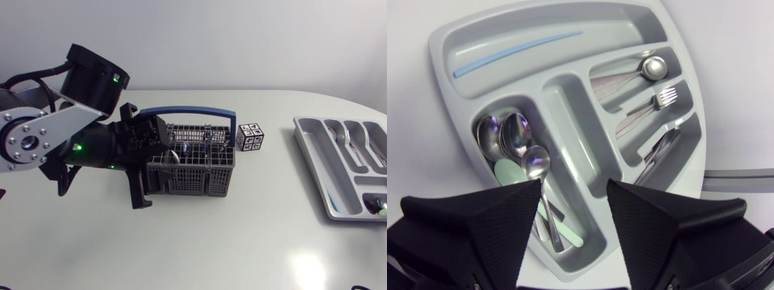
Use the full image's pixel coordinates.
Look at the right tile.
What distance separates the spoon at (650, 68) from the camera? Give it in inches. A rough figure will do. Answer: 11 inches.
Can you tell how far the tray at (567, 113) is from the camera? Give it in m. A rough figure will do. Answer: 0.19 metres.
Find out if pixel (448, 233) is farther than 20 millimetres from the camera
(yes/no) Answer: Yes.
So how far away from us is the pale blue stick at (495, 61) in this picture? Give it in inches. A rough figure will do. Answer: 6 inches.
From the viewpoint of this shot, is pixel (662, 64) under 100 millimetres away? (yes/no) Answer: No.
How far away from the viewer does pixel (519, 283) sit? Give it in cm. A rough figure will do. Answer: 16 centimetres.
